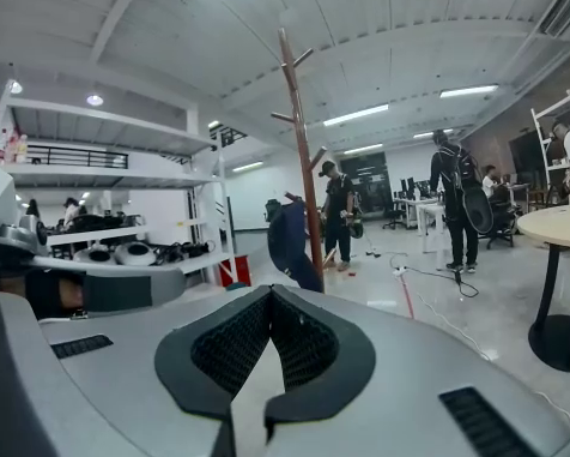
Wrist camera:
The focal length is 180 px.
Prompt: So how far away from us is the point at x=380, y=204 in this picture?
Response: about 5.109m

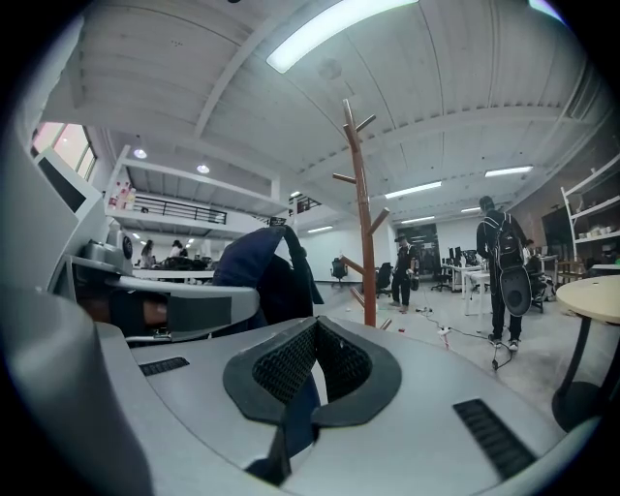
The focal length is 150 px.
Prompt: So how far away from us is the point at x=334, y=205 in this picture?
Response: about 3.797m

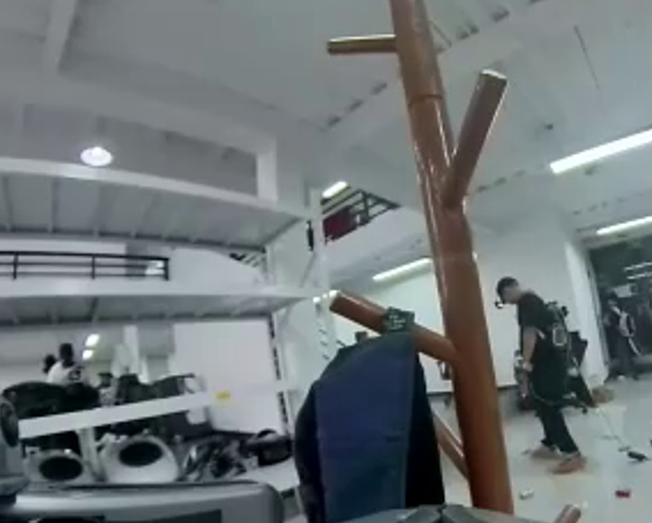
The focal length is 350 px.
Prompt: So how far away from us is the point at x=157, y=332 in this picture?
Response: about 6.307m

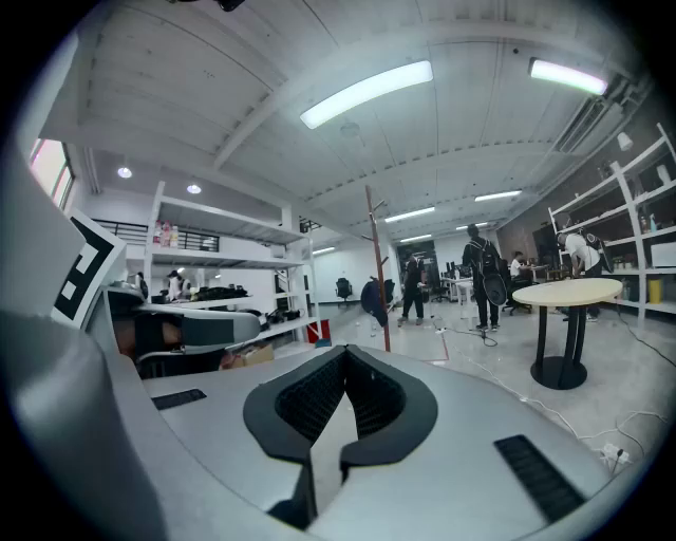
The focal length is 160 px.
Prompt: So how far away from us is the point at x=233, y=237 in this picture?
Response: about 1.834m

